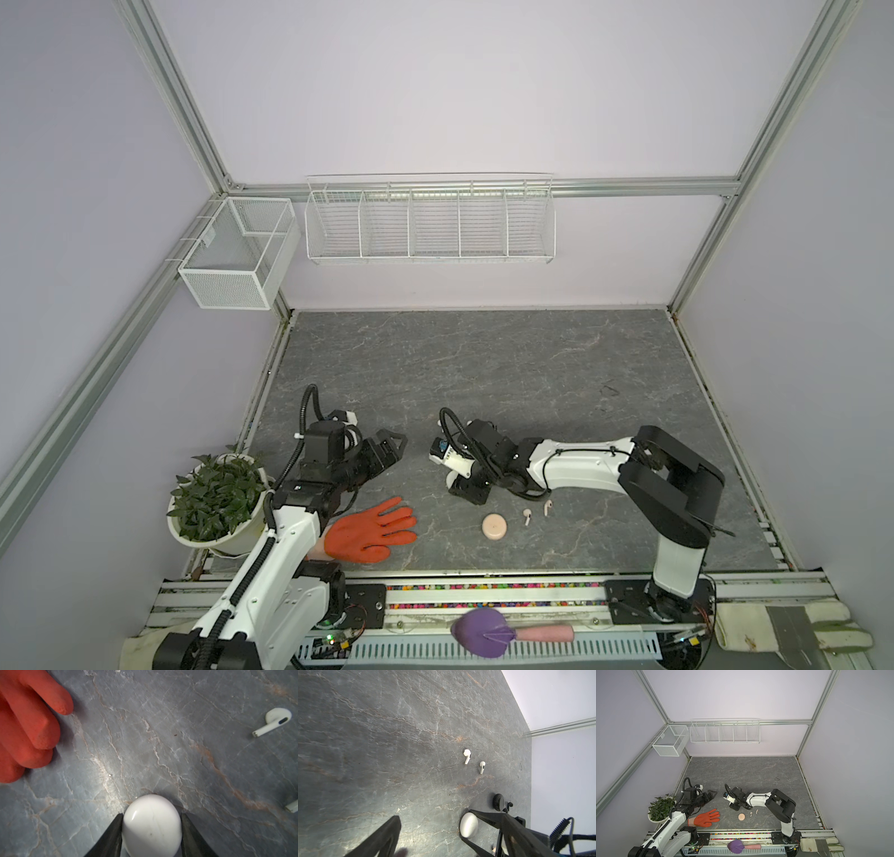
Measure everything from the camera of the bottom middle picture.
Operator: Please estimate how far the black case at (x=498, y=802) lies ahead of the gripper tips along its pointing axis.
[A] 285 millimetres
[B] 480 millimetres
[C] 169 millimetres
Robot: C
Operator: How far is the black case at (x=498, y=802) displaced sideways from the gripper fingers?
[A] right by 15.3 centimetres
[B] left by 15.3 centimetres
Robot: A
